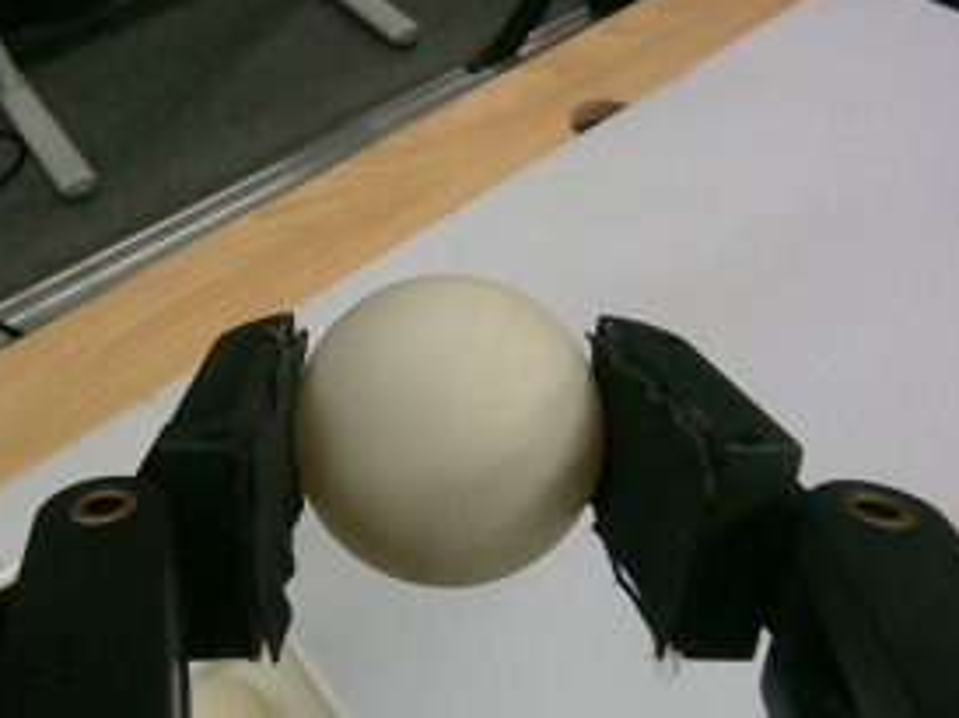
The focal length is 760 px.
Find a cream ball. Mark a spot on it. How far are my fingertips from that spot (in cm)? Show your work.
Where the fingertips would meet: pixel (439, 405), depth ≈ 11.4 cm
Cream ball: pixel (449, 429), depth ≈ 8.8 cm
Ahead = object depth - fingertip depth = 8.8 - 11.4 = -2.6 cm
Right of the fingertips ≈ -0.1 cm
Down from the fingertips ≈ 0.1 cm
Total distance = sqrt(ahead^2 + right^2 + down^2) = sqrt((-2.6)^2 + (-0.1)^2 + 0.1^2) = 2.6 cm
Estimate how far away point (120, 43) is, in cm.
165.7
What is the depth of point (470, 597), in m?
0.312
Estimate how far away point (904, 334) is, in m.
0.379
